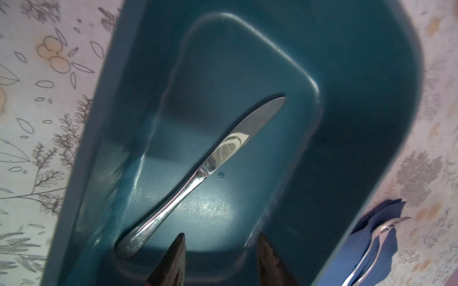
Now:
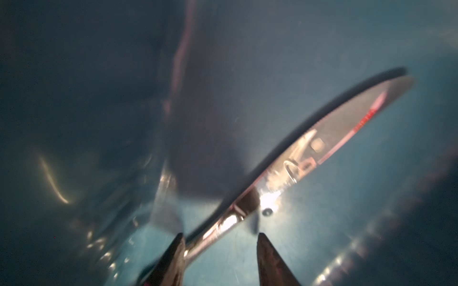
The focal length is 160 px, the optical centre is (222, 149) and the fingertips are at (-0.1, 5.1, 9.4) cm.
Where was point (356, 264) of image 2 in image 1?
[274, 209]
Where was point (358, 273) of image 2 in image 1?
[275, 215]
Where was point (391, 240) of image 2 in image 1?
[288, 189]
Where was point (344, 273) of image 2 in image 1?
[268, 217]
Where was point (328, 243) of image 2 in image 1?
[258, 198]
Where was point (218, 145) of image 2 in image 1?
[189, 127]
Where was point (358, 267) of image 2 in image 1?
[275, 211]
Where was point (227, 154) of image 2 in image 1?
[194, 133]
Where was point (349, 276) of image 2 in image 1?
[271, 218]
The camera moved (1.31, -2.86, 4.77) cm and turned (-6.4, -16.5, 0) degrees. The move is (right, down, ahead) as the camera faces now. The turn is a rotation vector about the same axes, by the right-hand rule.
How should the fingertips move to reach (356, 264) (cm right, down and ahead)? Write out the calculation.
In image 1: (274, 209)
Lens distortion: small
Without the rotation = (274, 209) rotated by (6.4, 16.5, 0) degrees = (329, 197)
Shift in y = 197 - 264 = -67 px
Pixels from centre = 197 - 149 = 48 px
Depth = (focal length × move down - pixels from centre × move ahead) / shift = (160 × (-2.86) - 48 × 4.77) / (-67) = (-457.6 - 228.96) / (-67) = -686.56 / (-67) = 10.2 cm
Right of the camera ≈ 8.6 cm
Down from the camera ≈ 6.8 cm
From the fingertips = (right, down, depth) - fingertips = (8.6, 6.8, 10.2) - (-0.1, 5.1, 9.4) = (8.7, 1.7, 0.8) cm
If I closed now, would that point be between the fingertips? no
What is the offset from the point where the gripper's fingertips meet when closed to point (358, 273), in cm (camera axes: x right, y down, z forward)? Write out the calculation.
In image 1: (275, 215)
Lens distortion: small
Without the rotation = (275, 215) rotated by (6.4, 16.5, 0) degrees = (330, 203)
Shift in y = 203 - 273 = -70 px
Pixels from centre = 203 - 149 = 54 px
Depth = (focal length × move down - pixels from centre × move ahead) / shift = (160 × (-2.86) - 54 × 4.77) / (-70) = (-457.6 - 257.58) / (-70) = -715.18 / (-70) = 10.2 cm
Right of the camera ≈ 8.7 cm
Down from the camera ≈ 7.4 cm
From the fingertips = (right, down, depth) - fingertips = (8.7, 7.4, 10.2) - (-0.1, 5.1, 9.4) = (8.8, 2.3, 0.8) cm
If I closed now, would that point be between the fingertips? no
